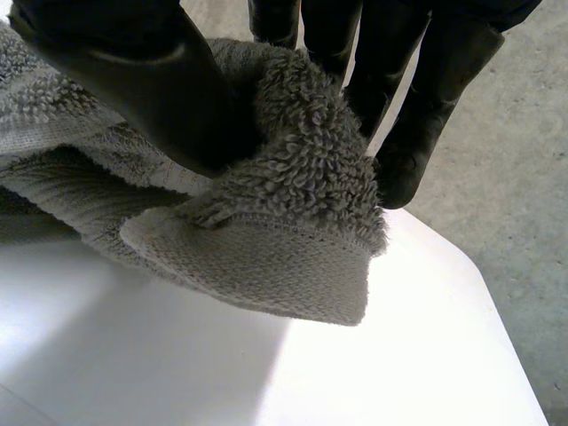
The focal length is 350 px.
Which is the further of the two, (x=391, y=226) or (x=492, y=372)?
(x=391, y=226)

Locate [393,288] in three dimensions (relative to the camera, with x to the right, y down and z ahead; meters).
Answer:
(0.124, 0.086, 0.383)

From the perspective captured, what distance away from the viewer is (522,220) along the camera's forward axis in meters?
0.577

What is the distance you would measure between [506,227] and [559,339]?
9.88 inches

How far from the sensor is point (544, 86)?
1.640 feet

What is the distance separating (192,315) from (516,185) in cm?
56.2

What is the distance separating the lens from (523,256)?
23.54 inches

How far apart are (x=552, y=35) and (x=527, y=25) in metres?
0.036

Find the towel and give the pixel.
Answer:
(293, 240)

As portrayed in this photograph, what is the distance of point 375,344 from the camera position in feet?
0.976

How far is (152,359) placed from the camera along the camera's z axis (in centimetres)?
18.7

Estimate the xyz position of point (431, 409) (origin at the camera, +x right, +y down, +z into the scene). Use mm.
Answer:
(117, 155, 269)

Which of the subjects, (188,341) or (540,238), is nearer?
(188,341)

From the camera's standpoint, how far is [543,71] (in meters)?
0.493

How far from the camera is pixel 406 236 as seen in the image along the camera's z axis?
20.69 inches

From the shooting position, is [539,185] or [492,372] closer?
[492,372]

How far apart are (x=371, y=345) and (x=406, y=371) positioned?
0.112 ft

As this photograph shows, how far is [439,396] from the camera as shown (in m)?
0.286
